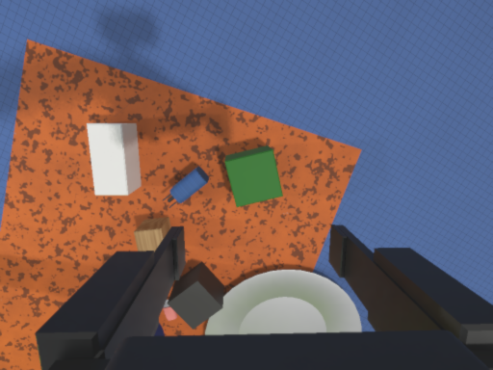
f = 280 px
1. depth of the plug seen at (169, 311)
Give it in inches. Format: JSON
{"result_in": 16.5}
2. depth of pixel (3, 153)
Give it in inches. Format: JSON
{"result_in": 14.5}
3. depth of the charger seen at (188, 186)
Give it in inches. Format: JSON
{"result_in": 13.7}
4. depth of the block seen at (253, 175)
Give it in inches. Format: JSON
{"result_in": 12.9}
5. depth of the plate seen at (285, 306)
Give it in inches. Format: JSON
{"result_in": 17.0}
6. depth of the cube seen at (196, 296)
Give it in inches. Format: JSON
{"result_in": 14.5}
